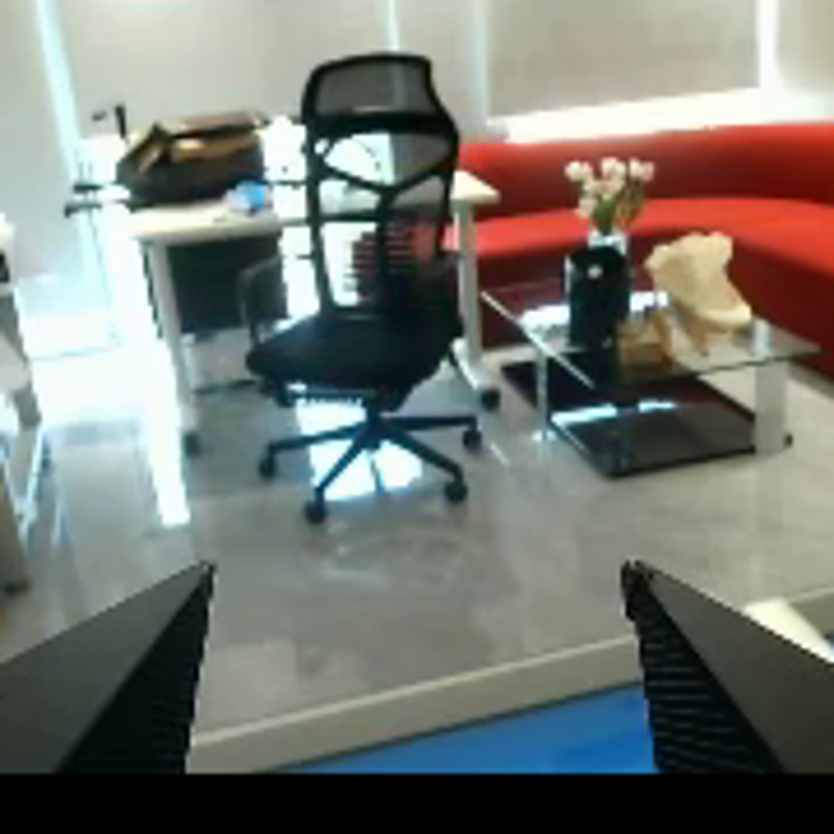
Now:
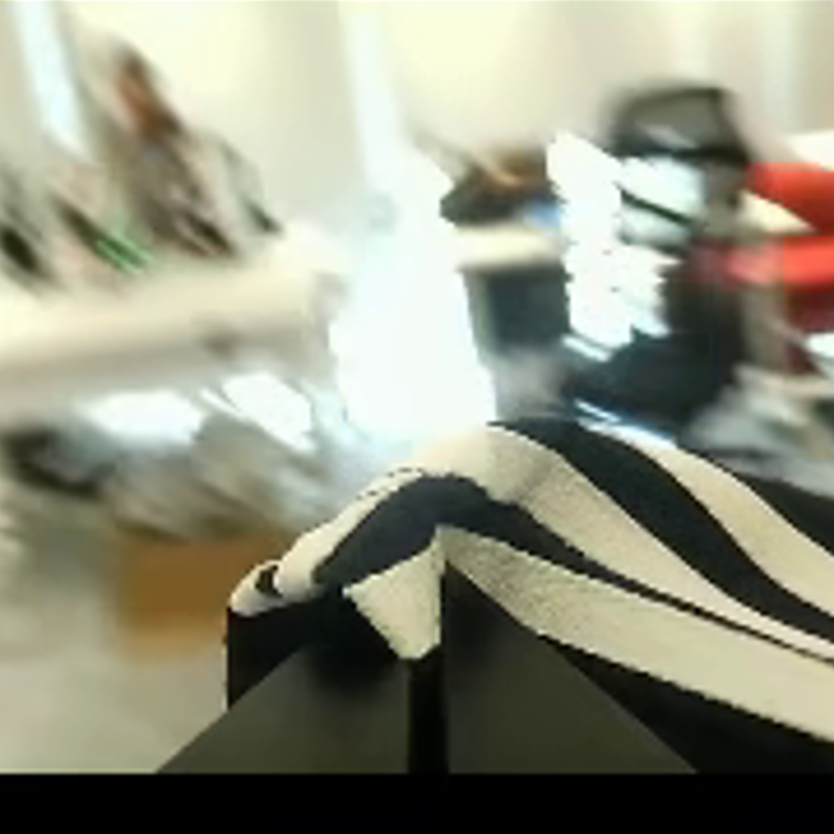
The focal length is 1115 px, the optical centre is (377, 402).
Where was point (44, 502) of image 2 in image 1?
out of view
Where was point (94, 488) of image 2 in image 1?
out of view
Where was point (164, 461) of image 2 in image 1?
out of view
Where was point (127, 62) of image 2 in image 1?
out of view
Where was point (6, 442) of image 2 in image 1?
out of view
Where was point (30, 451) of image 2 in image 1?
out of view
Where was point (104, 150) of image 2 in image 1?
out of view
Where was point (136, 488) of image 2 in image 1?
out of view
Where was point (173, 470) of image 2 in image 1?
out of view
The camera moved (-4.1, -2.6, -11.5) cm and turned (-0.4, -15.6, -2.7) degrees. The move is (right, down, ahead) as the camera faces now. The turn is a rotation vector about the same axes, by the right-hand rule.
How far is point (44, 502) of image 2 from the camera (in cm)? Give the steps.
Match in image 1: out of view, so can't triangulate
Depth ≈ 186.8 cm
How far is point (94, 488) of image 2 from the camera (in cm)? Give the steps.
Match in image 1: out of view, so can't triangulate
Depth ≈ 186.9 cm
